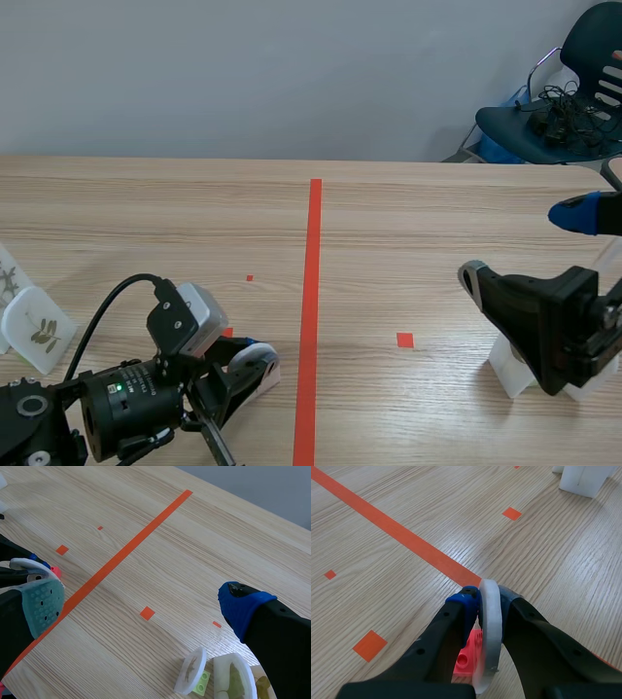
Input: Say the depth of the surface at (536, 650). Measure in inches. Digits only.
Output: 3.8
Input: Measured from the camera, is the white leaf disc located at (490, 621) farther than the small pink brick located at (469, 656)?
Output: No
Input: Distance from the surface at (603, 521) to the small pink brick located at (469, 656), in inches? Digits only.
Output: 9.3
